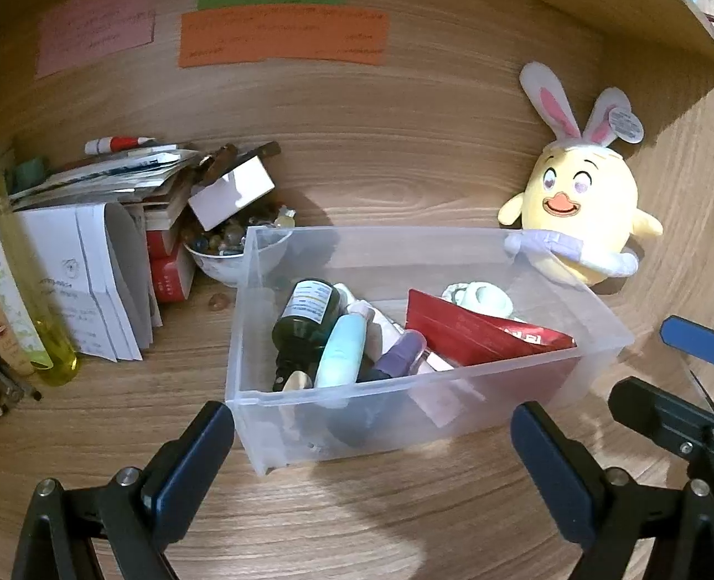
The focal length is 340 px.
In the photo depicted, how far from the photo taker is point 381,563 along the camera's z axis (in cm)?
13.5

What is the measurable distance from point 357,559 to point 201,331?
21.6 centimetres

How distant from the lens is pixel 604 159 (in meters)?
0.29

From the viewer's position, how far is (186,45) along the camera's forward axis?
0.779ft

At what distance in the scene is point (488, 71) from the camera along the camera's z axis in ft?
1.05

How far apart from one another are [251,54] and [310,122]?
0.324ft

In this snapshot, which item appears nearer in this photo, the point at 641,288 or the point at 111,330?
the point at 111,330

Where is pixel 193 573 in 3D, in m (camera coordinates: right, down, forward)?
(-0.089, 0.146, 0.117)

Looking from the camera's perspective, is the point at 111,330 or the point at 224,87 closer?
the point at 111,330

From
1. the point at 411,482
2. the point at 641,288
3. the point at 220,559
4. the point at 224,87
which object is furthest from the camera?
the point at 641,288

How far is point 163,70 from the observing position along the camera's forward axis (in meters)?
0.24

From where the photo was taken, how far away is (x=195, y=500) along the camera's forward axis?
7.1cm

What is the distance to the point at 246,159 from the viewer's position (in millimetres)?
270

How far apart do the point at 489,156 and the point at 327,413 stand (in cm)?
37.7

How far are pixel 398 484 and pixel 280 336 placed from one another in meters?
0.12

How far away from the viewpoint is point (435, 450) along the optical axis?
0.20 meters

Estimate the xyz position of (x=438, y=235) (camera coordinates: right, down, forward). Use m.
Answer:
(0.071, -0.048, 0.289)

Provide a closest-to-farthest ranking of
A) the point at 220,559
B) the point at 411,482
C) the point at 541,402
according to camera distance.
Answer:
1. the point at 220,559
2. the point at 411,482
3. the point at 541,402

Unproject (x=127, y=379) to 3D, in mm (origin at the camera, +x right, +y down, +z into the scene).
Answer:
(-182, 67, 218)

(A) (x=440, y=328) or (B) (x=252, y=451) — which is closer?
(B) (x=252, y=451)

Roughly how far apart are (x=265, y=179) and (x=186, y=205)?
77 millimetres

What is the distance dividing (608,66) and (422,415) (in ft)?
1.71

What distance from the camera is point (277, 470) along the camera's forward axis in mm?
179
